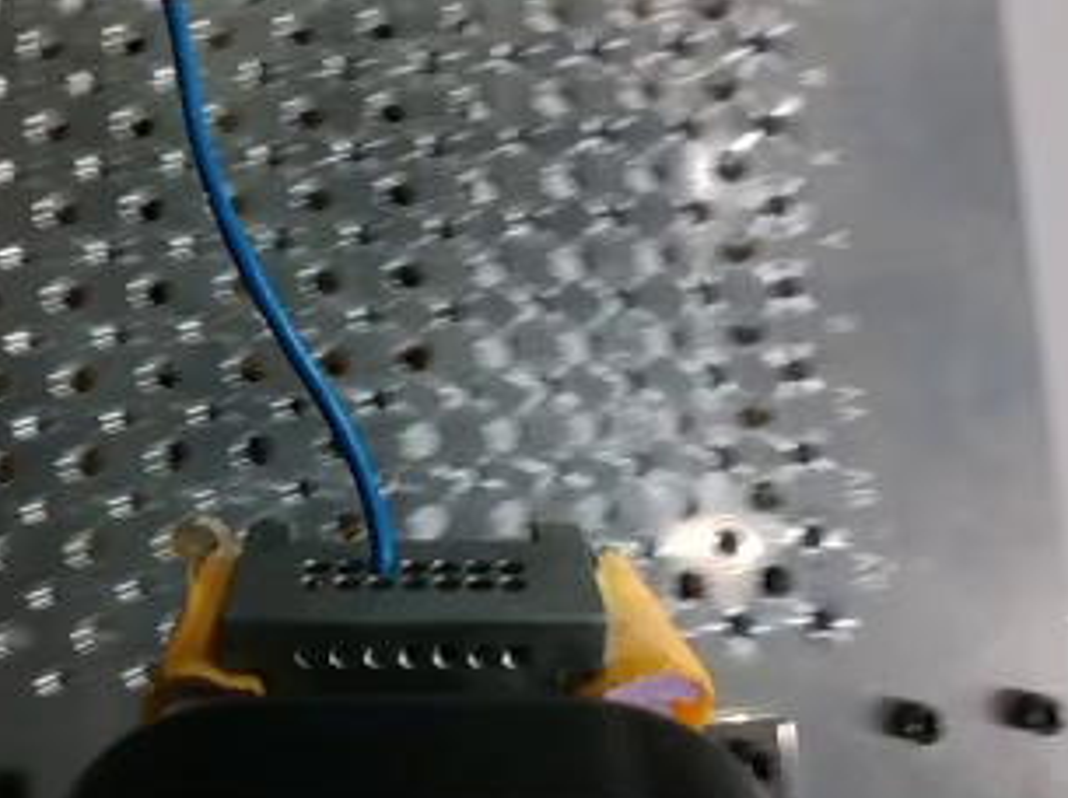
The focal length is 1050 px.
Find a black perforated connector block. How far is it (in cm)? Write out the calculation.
Position in the image: (481, 621)
Edge pixels: (225, 607), (600, 607)
Apparent size = 600 - 225 = 375 px
True size ≈ 3.9 cm
Distance from the camera = focal length × true size / apparent size = 1050 × 3.9 / 375 = 10.9 cm
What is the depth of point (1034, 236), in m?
0.261
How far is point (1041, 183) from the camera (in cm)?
26.1
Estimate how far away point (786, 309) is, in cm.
25.2
